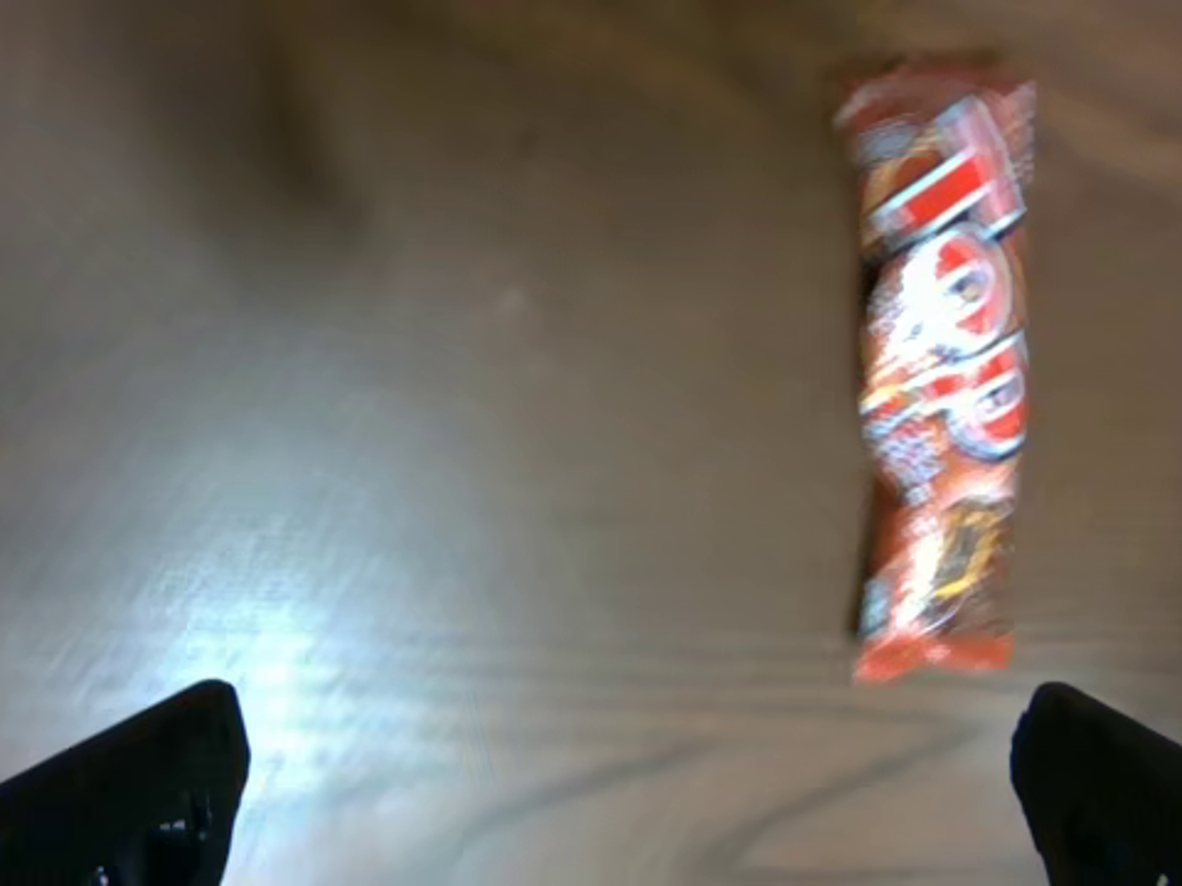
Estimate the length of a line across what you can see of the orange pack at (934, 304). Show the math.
Physical size ≈ 17.2 cm
Opposite edges: (934, 60), (934, 663)
Size in pixels = 663 − 60 = 603 px
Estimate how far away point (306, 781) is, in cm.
20.7
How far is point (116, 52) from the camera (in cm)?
15.0
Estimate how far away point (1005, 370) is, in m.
0.210
